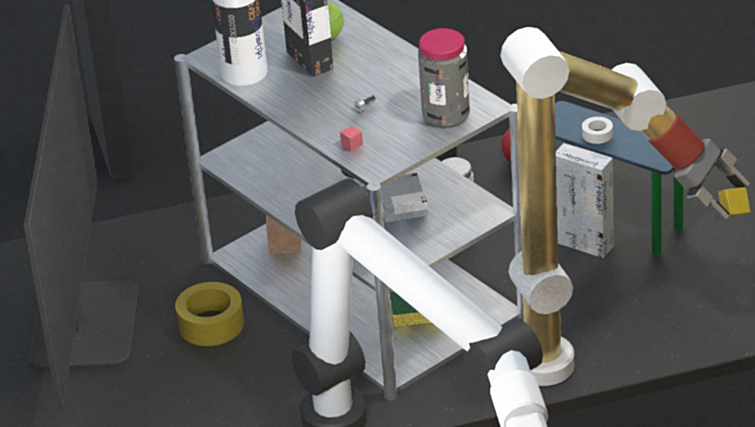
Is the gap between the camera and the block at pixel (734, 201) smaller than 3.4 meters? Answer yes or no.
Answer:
No
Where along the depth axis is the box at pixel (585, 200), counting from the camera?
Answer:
4.53 meters
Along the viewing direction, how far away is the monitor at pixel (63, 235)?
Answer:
4.32 meters
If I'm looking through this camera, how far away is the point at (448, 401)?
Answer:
4.32 meters
